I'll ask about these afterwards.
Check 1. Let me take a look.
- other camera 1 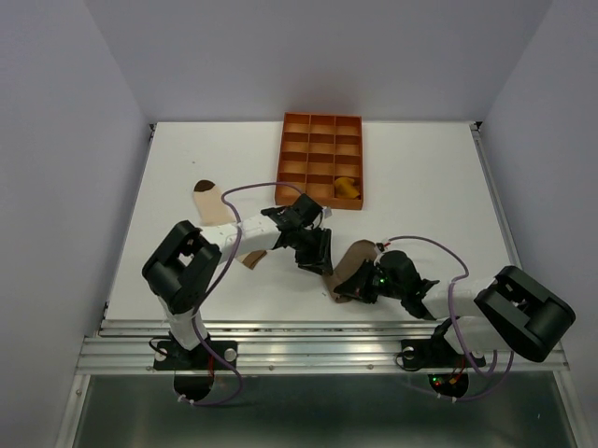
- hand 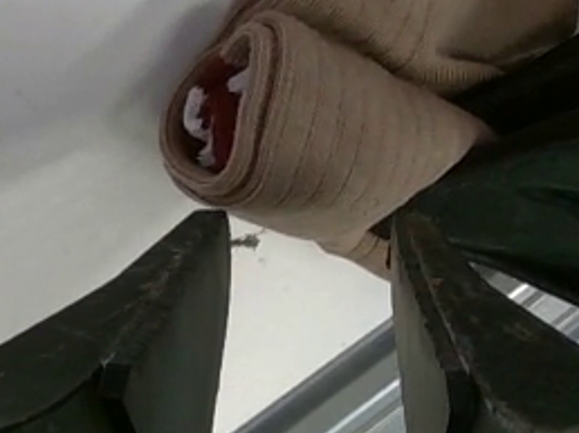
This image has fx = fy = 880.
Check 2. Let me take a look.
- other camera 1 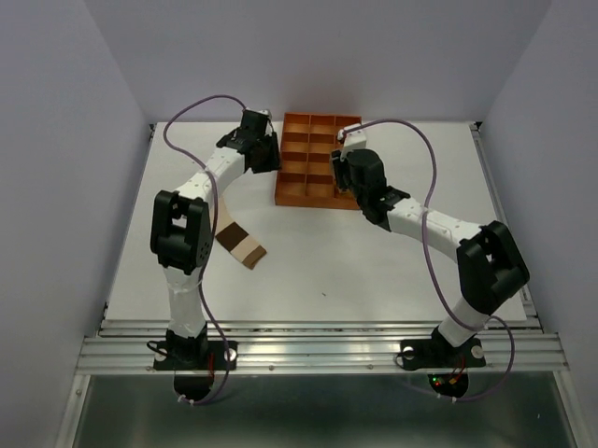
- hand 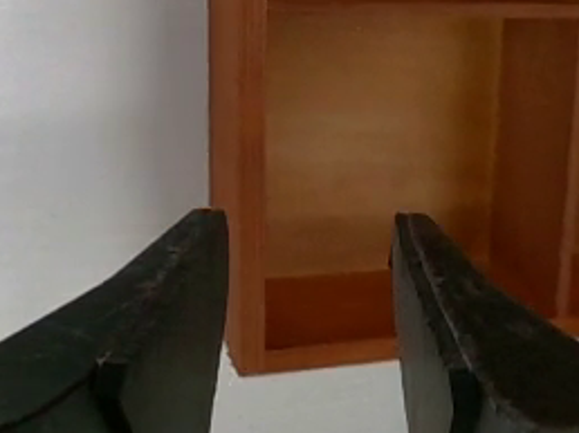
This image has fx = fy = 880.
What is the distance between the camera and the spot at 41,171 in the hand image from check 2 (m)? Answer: 0.239
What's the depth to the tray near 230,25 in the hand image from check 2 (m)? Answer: 0.203
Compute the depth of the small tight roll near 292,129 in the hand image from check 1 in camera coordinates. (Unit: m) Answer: 0.158
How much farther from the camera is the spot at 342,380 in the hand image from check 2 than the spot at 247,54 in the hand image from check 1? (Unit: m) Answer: 0.122
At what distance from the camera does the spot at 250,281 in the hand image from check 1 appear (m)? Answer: 0.217
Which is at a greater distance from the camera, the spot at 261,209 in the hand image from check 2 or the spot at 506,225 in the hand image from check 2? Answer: spot at 506,225 in the hand image from check 2
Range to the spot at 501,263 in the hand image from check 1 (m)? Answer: 0.198
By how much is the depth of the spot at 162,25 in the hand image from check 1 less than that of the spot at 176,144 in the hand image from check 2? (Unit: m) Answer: 0.088
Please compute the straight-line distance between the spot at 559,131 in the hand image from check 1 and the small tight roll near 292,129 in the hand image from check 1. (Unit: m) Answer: 0.058
